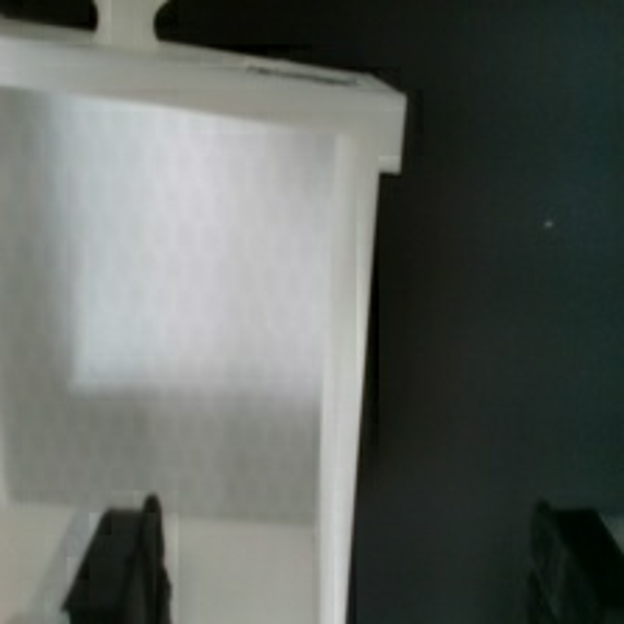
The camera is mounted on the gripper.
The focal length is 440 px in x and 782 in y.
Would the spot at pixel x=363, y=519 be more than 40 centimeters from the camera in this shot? no
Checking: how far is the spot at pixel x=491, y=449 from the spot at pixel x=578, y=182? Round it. roughly 5 centimeters
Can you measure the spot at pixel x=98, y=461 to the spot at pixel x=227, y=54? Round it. roughly 8 centimeters
